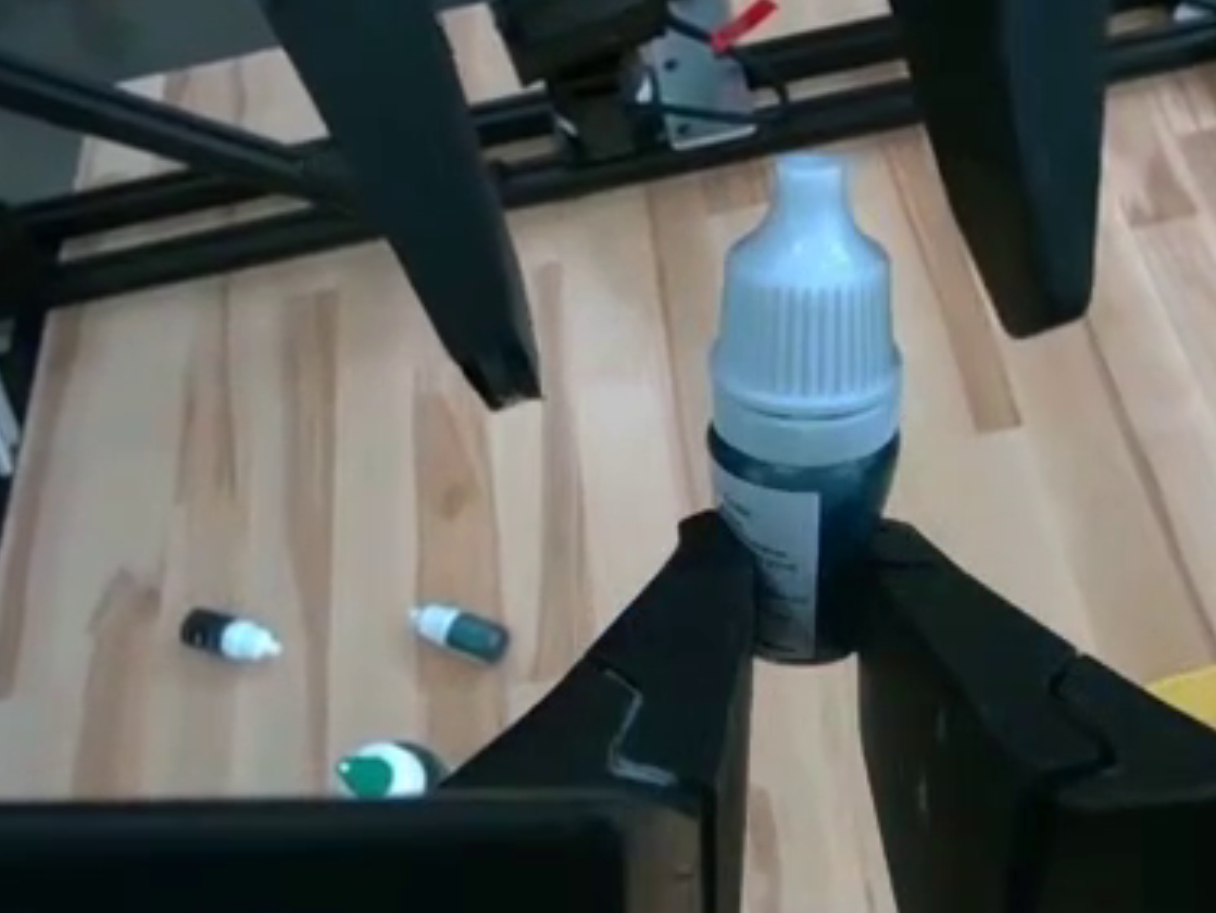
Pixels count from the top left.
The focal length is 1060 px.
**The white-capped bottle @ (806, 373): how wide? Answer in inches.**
0.6 inches

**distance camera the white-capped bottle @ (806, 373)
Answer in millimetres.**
89 millimetres

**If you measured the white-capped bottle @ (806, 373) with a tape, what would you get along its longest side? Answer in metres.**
0.047 metres

